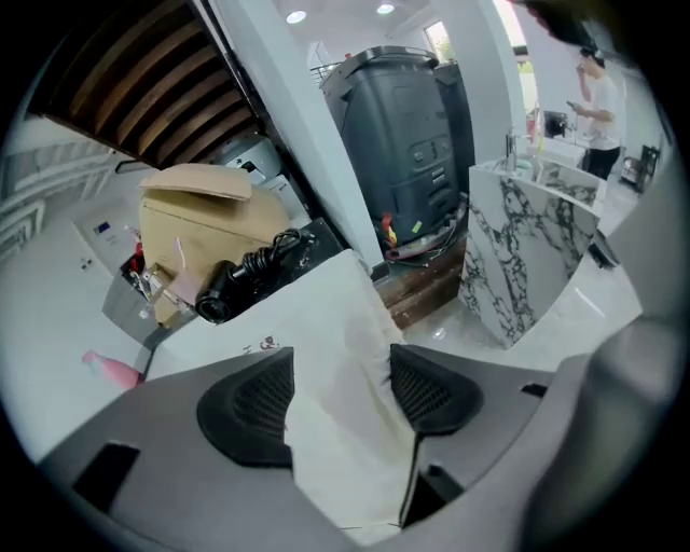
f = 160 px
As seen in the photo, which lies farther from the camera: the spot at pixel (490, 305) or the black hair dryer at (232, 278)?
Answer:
The spot at pixel (490, 305) is the farther one.
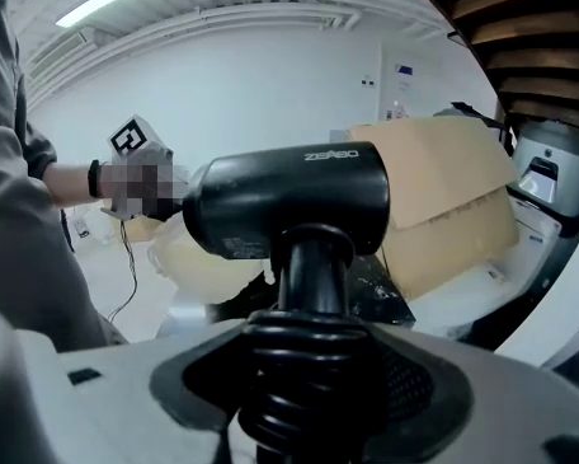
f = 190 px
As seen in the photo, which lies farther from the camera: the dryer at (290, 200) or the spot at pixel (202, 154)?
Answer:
The spot at pixel (202, 154) is the farther one.
